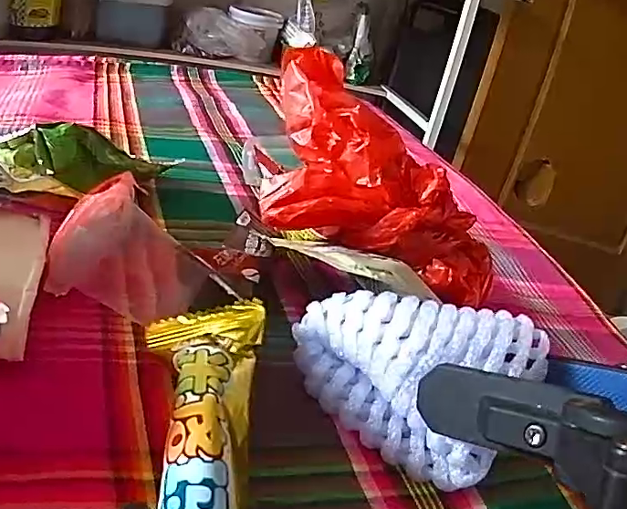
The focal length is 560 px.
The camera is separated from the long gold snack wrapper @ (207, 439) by 11.1 centimeters.
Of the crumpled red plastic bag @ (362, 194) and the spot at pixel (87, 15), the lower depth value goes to the crumpled red plastic bag @ (362, 194).
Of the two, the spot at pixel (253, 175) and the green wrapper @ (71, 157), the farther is the spot at pixel (253, 175).
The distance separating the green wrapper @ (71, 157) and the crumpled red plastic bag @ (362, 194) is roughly 11.9 centimeters.
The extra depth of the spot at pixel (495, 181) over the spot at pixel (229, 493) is 117.1 centimeters.
